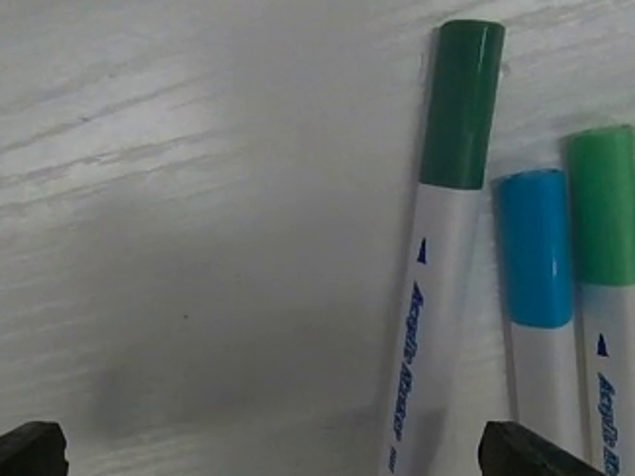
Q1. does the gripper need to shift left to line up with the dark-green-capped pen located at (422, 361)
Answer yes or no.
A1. no

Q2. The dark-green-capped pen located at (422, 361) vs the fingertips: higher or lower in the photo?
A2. higher

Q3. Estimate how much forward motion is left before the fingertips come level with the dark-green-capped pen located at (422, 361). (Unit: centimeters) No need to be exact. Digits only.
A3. 2

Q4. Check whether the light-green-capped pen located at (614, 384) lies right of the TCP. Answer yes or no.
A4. yes

